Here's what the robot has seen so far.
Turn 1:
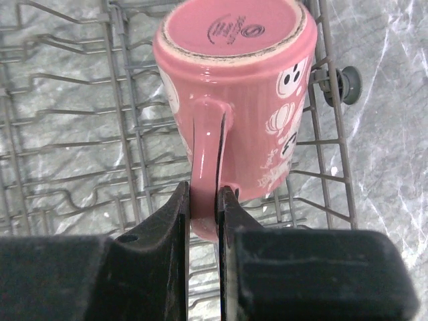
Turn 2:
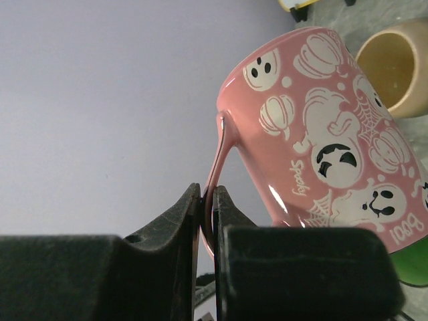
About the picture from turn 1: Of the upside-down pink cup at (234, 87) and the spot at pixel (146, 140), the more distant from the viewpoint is the spot at pixel (146, 140).
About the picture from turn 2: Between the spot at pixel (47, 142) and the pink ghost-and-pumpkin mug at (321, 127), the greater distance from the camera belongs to the spot at pixel (47, 142).
